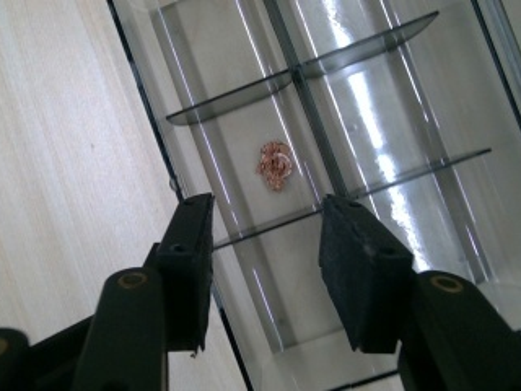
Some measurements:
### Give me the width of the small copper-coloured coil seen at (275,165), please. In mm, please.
16 mm

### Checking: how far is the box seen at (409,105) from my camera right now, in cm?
16.7 cm

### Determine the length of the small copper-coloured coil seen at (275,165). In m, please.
0.024 m

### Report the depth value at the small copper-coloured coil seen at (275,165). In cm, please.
17.1 cm

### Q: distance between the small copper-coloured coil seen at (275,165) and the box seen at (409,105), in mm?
69 mm

